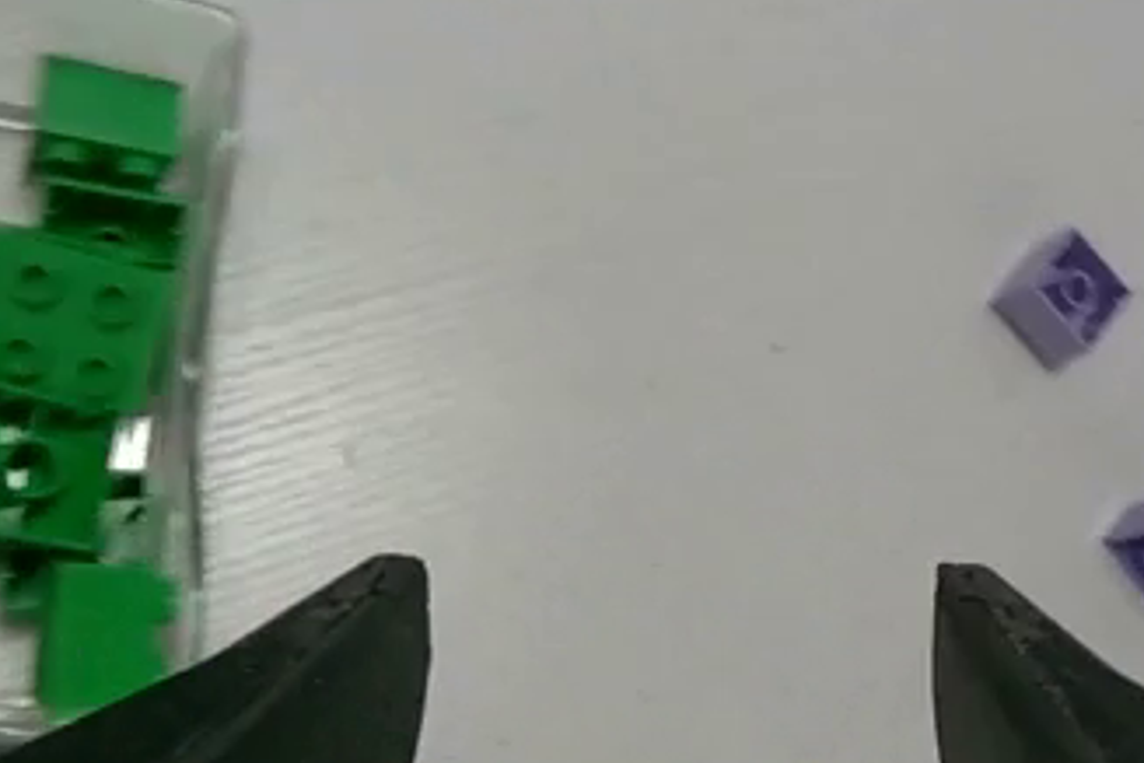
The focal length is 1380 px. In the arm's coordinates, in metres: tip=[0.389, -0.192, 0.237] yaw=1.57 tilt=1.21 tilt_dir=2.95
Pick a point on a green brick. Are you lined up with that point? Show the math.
Green brick: pixel (106, 614)
Spot straight below the gripper: (305, 724)
Gap right in the image: about -0.051 m
Gap up in the image: about 0.015 m
Image right, in the arm's axes = (cos(yaw), sin(yaw)) = (cos(1.57), sin(1.57)) = (0.001, 1.000)
Image up, in the arm's axes = (-sin(yaw), cos(yaw)) = (-1.000, 0.001)
Move = gap right * image right + gap up * image up = -0.051 * (0.001, 1.000) + 0.015 * (-1.000, 0.001) = (-0.015, -0.051) m
Goal = tip + move = (0.389, -0.192) + (-0.015, -0.051) = (0.374, -0.243) m
Length of the move = sqrt((-0.015)^2 + (-0.051)^2) = 0.053 m
Lined up (within 0.02 m)? 0.053 >= 0.02, so no
